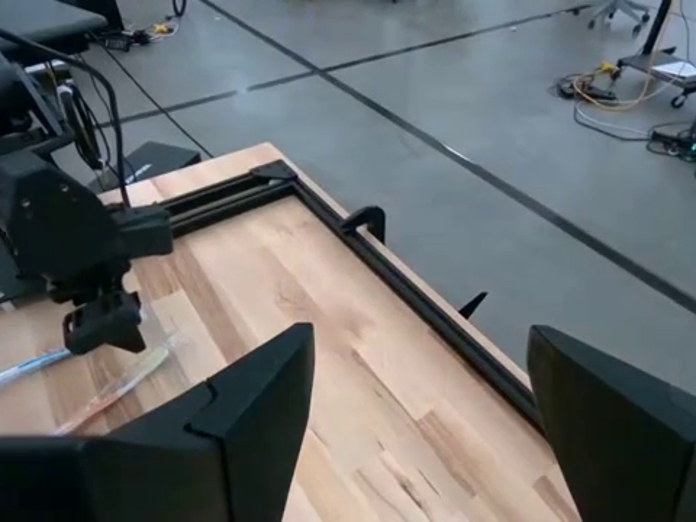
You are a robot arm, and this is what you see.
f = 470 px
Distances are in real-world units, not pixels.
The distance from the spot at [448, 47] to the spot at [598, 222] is 7.8 ft.
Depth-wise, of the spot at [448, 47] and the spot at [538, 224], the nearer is the spot at [538, 224].
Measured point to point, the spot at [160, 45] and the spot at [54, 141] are 13.2 ft apart.
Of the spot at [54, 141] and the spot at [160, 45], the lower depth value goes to the spot at [54, 141].
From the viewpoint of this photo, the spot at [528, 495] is 1.4 ft away.
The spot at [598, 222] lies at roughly 7.0 ft from the camera.
